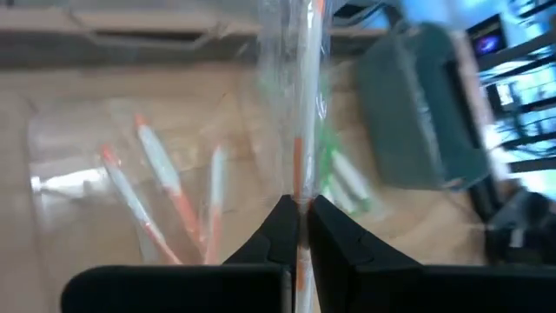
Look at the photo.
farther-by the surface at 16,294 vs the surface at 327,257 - 95 millimetres.
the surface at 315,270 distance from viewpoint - 87 millimetres.
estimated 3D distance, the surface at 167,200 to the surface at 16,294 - 101 millimetres.
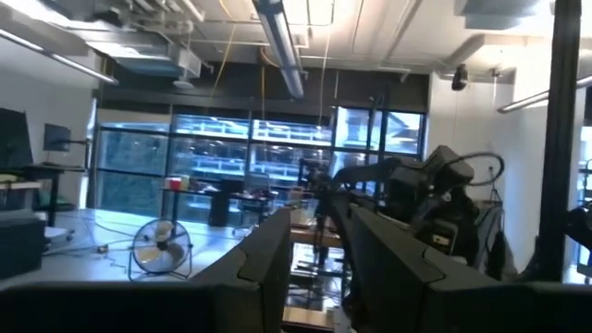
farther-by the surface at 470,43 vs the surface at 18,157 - 495 millimetres.
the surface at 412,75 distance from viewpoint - 4528 millimetres.
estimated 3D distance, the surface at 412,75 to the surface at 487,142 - 1442 millimetres.
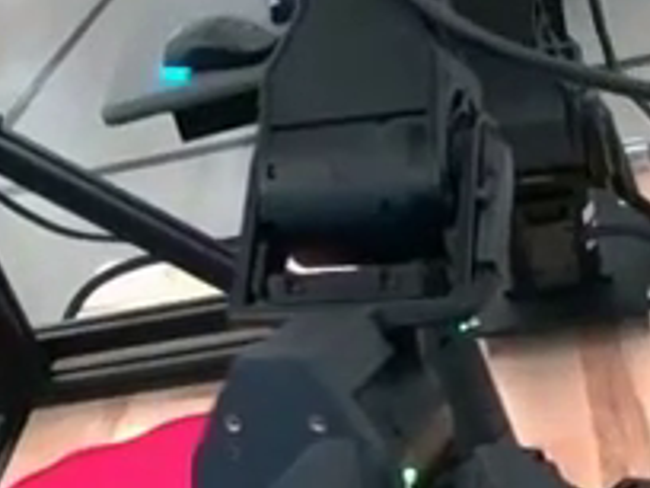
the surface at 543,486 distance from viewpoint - 92 millimetres.
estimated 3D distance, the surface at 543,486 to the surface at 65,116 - 3475 millimetres.
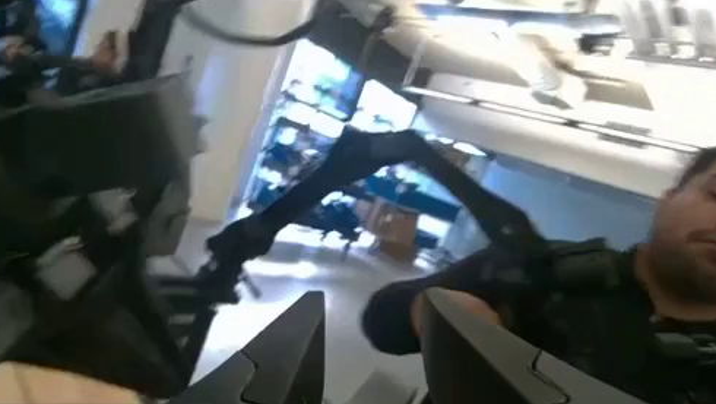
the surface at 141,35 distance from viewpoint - 618 millimetres.
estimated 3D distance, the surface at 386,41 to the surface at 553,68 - 1817 millimetres.
